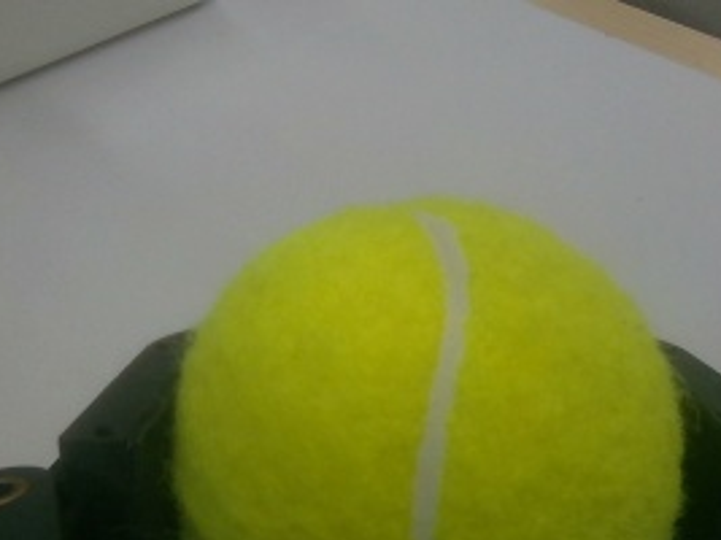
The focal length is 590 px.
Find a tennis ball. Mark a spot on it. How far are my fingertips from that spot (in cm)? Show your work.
Where the fingertips would meet: pixel (402, 357), depth ≈ 11.2 cm
Tennis ball: pixel (430, 449), depth ≈ 5.7 cm
Forward = object depth - fingertip depth = 5.7 - 11.2 = -5.5 cm
Right of the fingertips ≈ -0.1 cm
Down from the fingertips ≈ 0.6 cm
Straight-line distance = sqrt(forward^2 + right^2 + down^2) = sqrt((-5.5)^2 + (-0.1)^2 + 0.6^2) = 5.5 cm
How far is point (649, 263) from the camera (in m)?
0.240
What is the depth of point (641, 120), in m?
0.299
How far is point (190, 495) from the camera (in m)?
0.070
